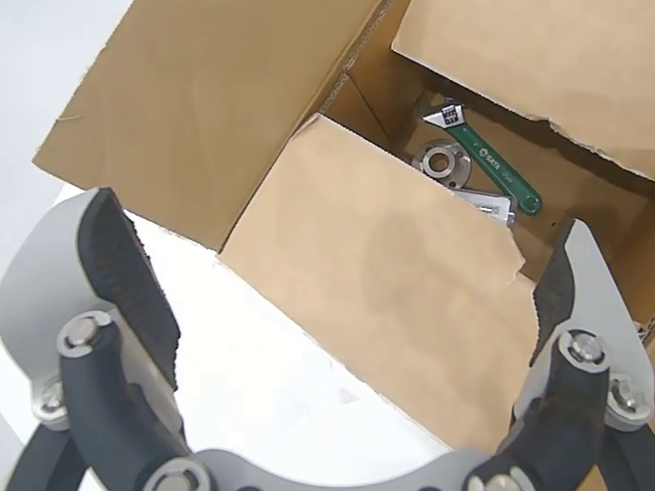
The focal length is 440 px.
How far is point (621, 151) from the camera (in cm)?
26.1
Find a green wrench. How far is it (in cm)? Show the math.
Location: (447, 117)
Edge pixels: (435, 106), (542, 205)
Span in the image = √((542 − 435)² + (205 − 106)²) = 146 px
Real span ≈ 13.5 cm
Depth = focal length × real span / span in the image = 440 × 13.5 / 146 = 40.7 cm
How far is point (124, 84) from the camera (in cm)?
25.1
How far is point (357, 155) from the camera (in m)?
0.274
